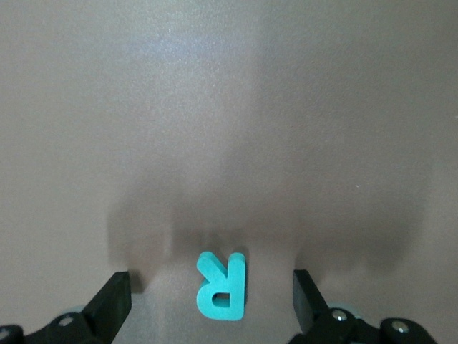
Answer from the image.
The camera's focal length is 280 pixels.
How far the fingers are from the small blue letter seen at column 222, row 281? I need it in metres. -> 0.021
